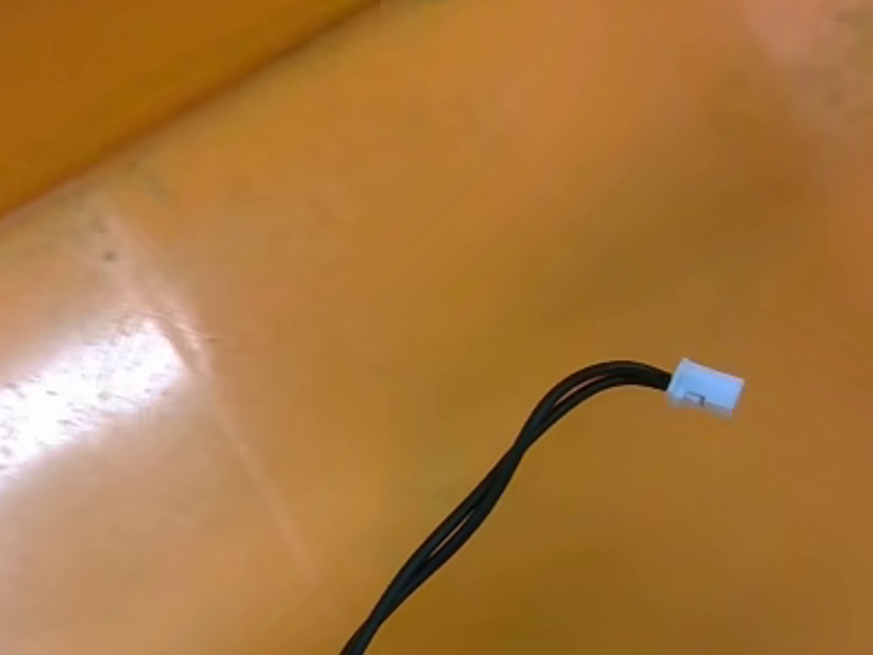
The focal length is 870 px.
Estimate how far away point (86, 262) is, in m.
0.160
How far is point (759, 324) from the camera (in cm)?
16.0
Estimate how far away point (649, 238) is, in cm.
15.9
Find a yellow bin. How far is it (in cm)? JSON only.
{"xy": [478, 135], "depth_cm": 15.9}
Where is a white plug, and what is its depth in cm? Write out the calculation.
Position in the image: (706, 387)
Endpoints: (672, 379), (737, 400)
Size in the image = sqrt((737 - 672)^2 + (400 - 379)^2) = 68 px
Actual size ≈ 1.3 cm
Depth = focal length * actual size / size in the image = 870 * 1.3 / 68 = 16.6 cm
